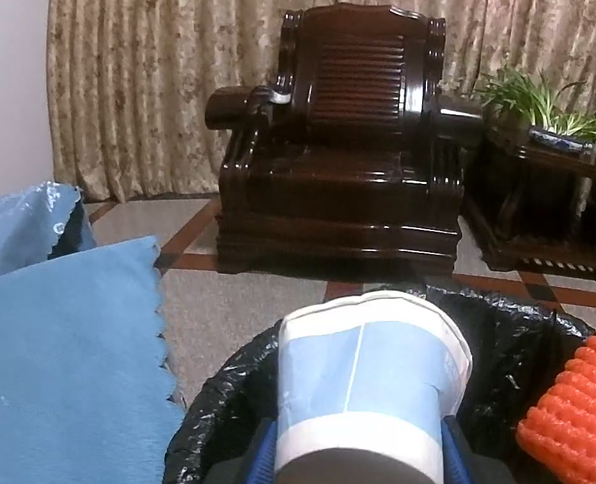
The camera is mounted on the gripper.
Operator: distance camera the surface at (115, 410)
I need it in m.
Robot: 0.242 m
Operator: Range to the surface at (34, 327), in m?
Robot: 0.327 m
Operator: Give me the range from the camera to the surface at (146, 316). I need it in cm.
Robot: 34.3 cm
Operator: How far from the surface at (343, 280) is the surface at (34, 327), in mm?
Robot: 1072 mm
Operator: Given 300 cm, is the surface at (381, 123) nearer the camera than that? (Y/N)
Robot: Y
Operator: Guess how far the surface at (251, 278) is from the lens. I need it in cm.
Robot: 134.5 cm
